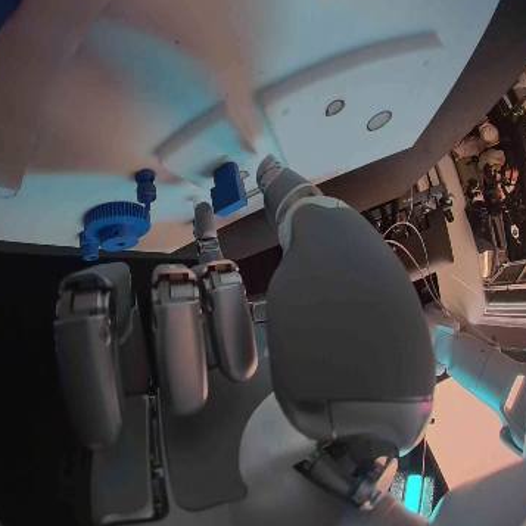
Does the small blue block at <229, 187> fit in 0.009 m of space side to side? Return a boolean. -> False
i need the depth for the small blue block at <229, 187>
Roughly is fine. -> 12 cm.
